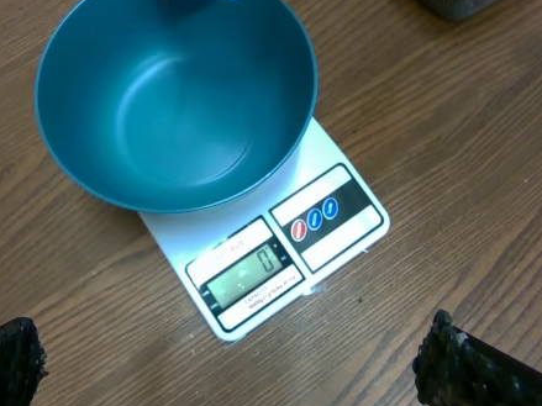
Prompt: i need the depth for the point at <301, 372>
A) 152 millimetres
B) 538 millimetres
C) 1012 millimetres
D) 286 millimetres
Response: D

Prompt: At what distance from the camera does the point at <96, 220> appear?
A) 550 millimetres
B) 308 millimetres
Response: B

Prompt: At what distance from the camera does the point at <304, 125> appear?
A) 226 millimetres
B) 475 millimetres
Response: A

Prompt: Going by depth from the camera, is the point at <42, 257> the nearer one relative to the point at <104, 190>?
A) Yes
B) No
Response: B

